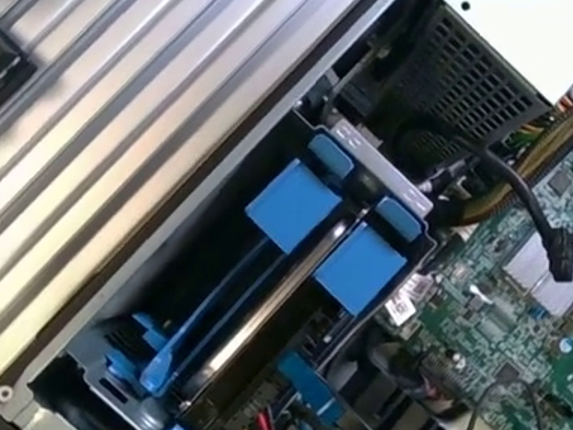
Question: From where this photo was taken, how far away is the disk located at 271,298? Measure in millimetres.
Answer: 208 mm

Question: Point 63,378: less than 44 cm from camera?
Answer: yes

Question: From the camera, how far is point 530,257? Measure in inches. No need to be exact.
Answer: 13 in

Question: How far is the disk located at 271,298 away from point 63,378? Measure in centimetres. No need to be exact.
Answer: 7 cm

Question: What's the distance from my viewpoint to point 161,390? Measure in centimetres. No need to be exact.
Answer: 22 cm

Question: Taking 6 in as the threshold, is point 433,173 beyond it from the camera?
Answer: yes

